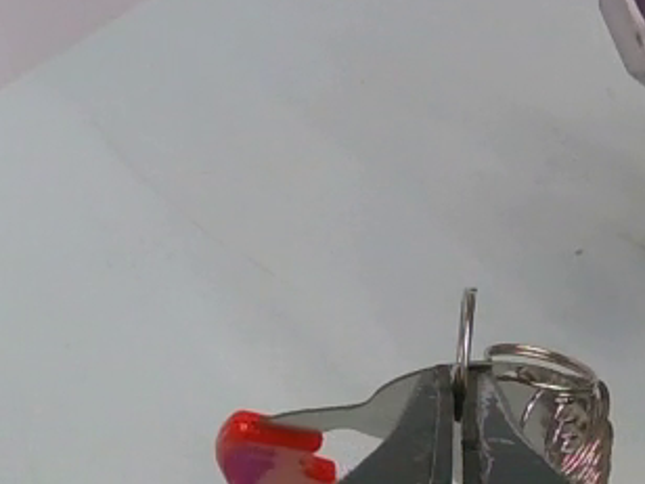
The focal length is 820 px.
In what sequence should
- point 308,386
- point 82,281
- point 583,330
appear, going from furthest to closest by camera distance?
1. point 82,281
2. point 308,386
3. point 583,330

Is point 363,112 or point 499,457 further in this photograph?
point 363,112

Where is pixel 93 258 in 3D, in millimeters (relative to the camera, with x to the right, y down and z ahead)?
(-142, 12, 549)

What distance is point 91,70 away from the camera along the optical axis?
67.1 cm

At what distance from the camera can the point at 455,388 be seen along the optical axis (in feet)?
0.437

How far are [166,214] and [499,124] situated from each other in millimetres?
223

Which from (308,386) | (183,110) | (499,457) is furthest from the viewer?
(183,110)

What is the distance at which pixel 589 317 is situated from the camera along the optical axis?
1.387ft

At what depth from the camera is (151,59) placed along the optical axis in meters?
0.660

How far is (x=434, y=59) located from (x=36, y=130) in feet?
0.965

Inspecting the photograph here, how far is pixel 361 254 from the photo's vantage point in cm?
49.1

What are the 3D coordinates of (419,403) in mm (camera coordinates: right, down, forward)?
(15, 25, 125)

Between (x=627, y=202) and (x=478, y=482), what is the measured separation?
1.330 feet

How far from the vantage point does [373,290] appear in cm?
47.4

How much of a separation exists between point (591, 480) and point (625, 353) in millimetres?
265

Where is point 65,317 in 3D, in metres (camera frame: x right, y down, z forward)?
(-0.152, 0.047, 0.525)

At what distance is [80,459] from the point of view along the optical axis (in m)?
0.461

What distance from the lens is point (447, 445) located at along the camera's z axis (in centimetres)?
10.6

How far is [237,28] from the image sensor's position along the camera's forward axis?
25.80 inches

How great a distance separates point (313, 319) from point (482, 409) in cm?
35.6

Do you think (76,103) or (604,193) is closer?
(604,193)

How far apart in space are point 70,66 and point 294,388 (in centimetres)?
36.0
